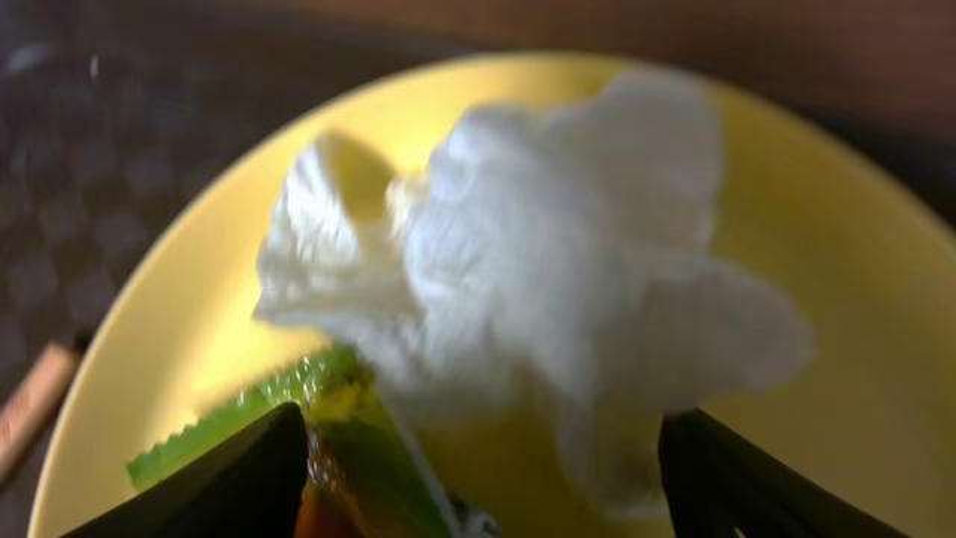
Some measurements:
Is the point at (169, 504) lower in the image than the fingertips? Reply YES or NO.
YES.
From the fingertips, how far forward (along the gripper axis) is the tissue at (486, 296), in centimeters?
The tissue at (486, 296) is 1.3 cm ahead.
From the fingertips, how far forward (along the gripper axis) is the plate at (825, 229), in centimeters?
The plate at (825, 229) is 2.3 cm ahead.
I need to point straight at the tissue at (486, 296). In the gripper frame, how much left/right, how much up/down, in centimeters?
Move the gripper 0.3 cm right and 2.6 cm up.
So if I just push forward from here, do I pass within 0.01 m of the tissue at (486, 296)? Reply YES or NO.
NO
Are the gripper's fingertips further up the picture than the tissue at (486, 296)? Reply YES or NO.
NO.
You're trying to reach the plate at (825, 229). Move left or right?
Right, judging by the image.
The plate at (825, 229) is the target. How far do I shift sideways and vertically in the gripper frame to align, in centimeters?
Aligning the claw with the plate at (825, 229) in the gripper's frame takes 7.3 cm right and 3.7 cm up.
